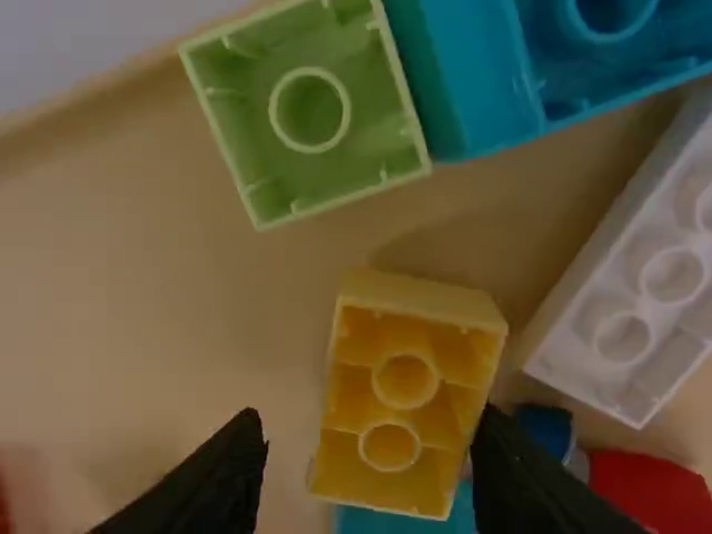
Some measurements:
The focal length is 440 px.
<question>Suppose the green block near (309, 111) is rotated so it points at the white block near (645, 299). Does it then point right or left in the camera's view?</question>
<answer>Right.</answer>
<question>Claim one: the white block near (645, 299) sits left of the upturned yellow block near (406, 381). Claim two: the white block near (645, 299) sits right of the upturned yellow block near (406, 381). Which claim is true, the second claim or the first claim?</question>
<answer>The second claim.</answer>
